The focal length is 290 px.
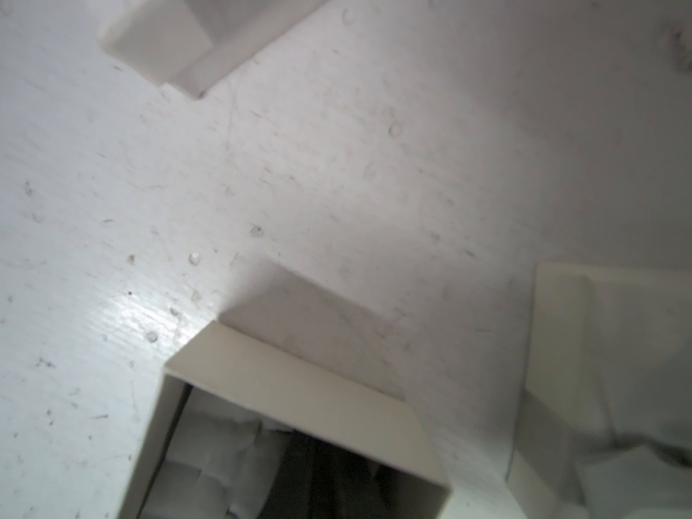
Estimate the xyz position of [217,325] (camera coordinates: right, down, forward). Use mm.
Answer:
(-41, 19, 89)

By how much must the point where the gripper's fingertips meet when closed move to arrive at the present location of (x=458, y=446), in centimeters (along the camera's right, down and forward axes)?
(4.6, 1.1, 1.0)

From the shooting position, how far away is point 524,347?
0.10m

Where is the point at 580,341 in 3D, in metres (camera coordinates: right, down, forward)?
(0.062, 0.020, 0.083)

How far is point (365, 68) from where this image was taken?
0.08 m

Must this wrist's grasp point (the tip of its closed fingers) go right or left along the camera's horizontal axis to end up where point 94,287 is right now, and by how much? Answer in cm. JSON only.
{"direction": "left", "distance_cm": 7.2}

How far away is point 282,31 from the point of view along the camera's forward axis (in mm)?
78

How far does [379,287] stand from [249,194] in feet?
0.16

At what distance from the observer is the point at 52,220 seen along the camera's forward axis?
8.2 cm

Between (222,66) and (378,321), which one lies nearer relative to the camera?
(222,66)

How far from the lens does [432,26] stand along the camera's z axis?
0.08 meters

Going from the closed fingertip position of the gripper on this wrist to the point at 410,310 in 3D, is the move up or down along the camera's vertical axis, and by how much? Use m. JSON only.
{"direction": "up", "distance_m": 0.035}

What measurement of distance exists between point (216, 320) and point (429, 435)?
8.1 cm

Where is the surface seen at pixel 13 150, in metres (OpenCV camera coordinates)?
(-0.099, -0.030, 0.078)

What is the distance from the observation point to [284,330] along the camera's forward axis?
94mm

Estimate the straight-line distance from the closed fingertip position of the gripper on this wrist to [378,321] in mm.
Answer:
36

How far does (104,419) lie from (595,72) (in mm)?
184

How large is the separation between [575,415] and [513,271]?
0.127 ft

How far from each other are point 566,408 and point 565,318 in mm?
23

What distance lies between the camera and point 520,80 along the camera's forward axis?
0.288 feet

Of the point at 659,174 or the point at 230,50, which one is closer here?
the point at 230,50

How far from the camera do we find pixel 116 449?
0.311 ft

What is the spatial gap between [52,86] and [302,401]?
4.26 inches

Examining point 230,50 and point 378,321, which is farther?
point 378,321

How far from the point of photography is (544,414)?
94 mm
